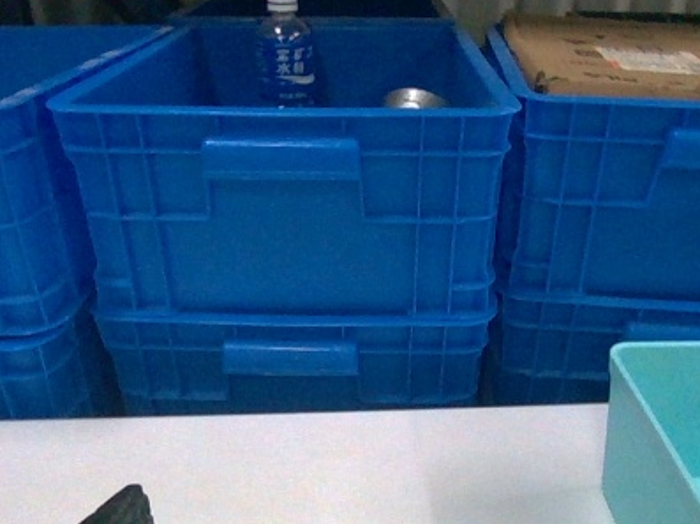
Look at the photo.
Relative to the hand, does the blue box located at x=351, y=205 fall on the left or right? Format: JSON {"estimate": "left"}
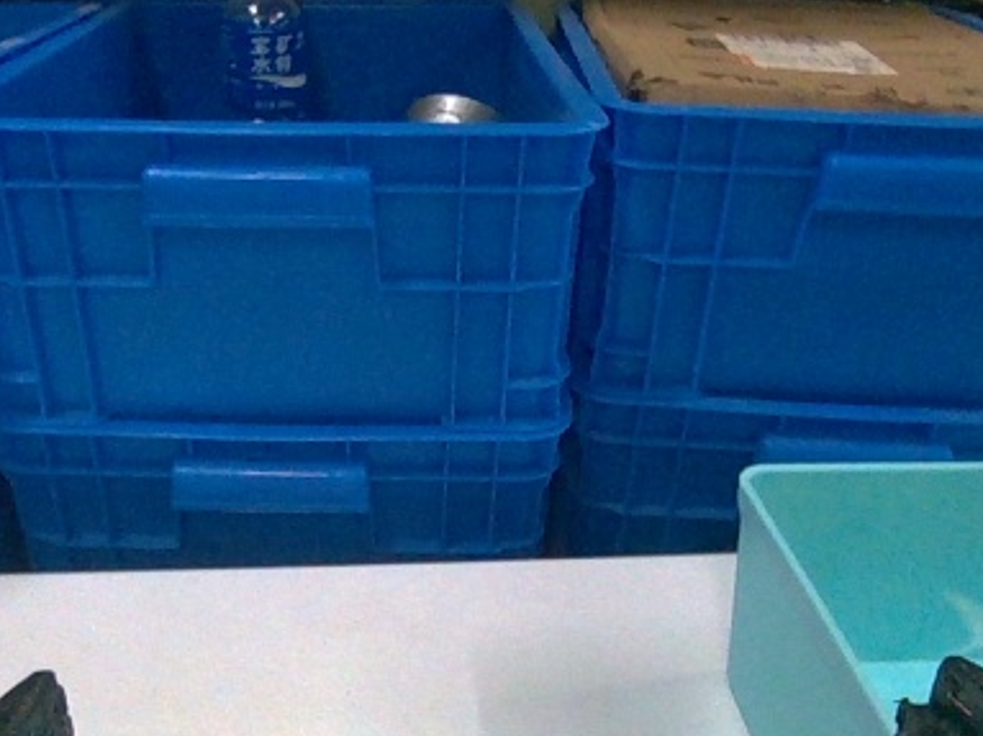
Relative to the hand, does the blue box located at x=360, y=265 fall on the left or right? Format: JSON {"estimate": "left"}
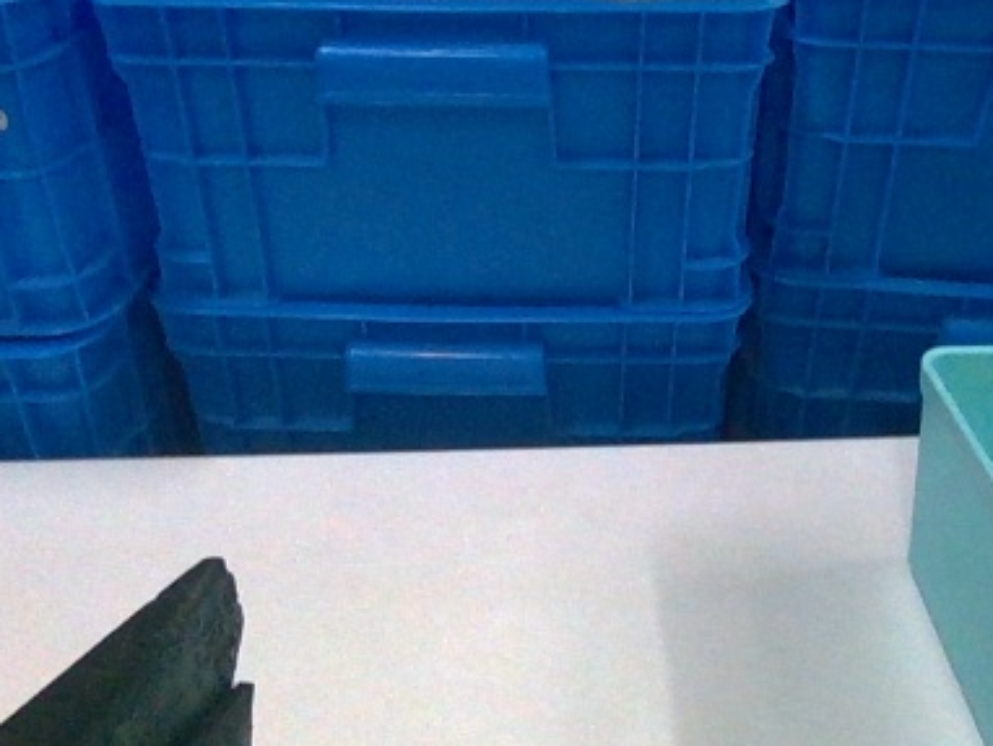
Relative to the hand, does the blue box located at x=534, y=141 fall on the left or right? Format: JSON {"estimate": "left"}
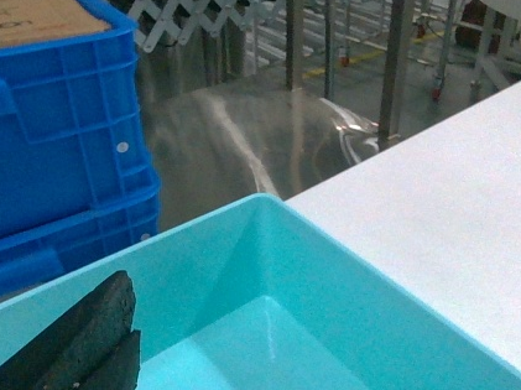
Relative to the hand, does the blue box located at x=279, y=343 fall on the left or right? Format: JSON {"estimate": "left"}
